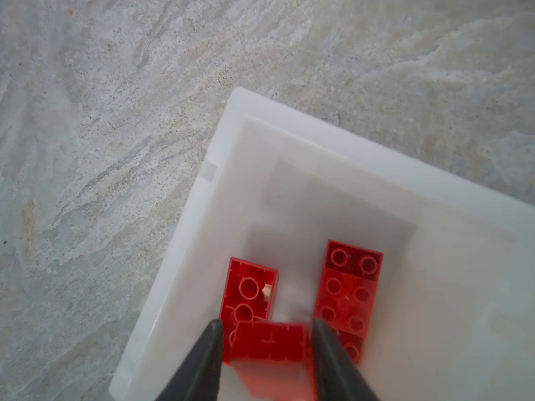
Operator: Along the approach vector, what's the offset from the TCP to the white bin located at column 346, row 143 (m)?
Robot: ~0.021 m
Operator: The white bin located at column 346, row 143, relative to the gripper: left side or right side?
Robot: Right
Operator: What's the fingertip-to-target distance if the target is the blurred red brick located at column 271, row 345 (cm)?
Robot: ~0.5 cm
